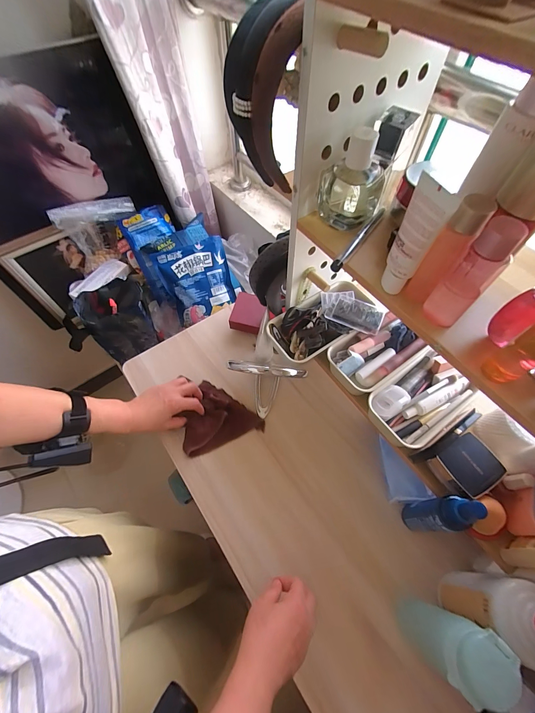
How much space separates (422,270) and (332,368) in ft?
0.826

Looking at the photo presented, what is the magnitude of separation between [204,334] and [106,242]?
0.456 metres

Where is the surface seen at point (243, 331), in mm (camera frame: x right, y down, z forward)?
(-52, -55, 656)

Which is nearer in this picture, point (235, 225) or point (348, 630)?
point (348, 630)

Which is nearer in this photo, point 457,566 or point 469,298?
point 469,298

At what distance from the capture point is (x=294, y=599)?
0.370 metres

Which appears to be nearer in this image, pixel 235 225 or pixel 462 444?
pixel 462 444

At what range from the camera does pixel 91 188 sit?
2.556ft

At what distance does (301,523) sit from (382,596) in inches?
5.87

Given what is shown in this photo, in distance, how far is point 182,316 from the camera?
77.3 centimetres

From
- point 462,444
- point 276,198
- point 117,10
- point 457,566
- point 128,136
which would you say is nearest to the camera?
point 462,444

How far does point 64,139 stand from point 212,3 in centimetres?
46.7

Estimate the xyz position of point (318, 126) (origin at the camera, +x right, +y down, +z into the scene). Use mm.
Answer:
(53, -239, 312)

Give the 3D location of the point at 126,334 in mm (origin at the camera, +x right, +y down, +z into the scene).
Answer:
(-342, -53, 730)

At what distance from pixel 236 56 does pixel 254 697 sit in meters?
0.624

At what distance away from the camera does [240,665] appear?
30.0cm

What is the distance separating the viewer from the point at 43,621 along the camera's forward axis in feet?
0.854

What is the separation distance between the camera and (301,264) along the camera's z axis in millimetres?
468

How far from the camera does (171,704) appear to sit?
0.906 ft

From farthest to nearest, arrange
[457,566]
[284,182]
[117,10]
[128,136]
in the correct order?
[128,136], [117,10], [457,566], [284,182]

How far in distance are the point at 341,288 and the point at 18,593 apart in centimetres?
58.9

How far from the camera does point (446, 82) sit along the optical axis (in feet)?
1.448

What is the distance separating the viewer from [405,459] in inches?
18.44
